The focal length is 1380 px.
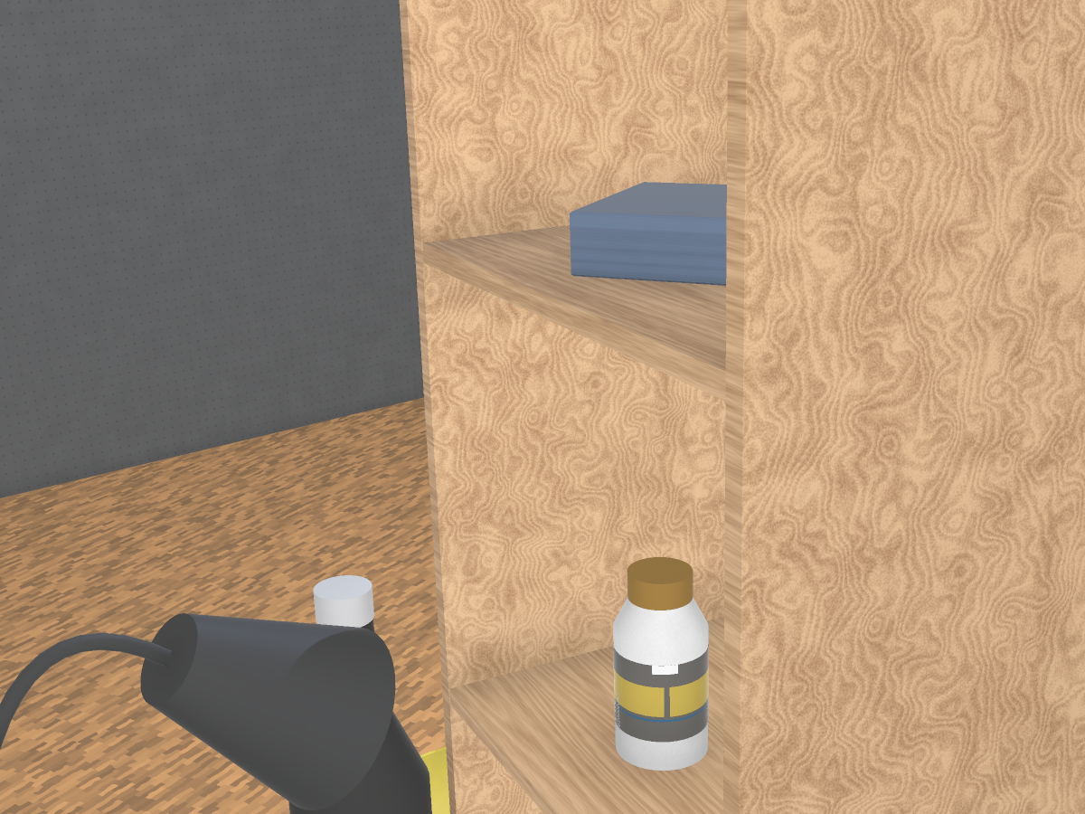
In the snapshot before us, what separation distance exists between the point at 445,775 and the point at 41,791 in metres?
1.431

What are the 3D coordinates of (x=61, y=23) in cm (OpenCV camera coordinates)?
(-116.1, -92.5, 334.6)

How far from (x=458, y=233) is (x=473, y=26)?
95 mm

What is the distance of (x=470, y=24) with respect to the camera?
2.080ft

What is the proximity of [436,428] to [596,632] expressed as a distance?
158 millimetres

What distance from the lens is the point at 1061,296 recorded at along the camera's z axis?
0.468 metres

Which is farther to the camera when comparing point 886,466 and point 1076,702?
point 1076,702

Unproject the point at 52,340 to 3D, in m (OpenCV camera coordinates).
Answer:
(-1.239, -0.168, 3.504)

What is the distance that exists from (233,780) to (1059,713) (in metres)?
1.908

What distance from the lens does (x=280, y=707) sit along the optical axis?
58.6 cm

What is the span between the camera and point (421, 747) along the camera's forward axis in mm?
2311

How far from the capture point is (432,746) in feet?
7.587

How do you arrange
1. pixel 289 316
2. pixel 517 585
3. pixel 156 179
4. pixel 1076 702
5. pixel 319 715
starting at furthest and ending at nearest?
pixel 289 316
pixel 156 179
pixel 517 585
pixel 319 715
pixel 1076 702

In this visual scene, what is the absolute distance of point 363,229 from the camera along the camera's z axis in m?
3.970

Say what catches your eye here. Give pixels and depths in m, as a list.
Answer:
- box (653,234): 0.548 m

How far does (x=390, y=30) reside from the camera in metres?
3.879

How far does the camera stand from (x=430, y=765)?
3.406 ft

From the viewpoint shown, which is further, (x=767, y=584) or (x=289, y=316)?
(x=289, y=316)
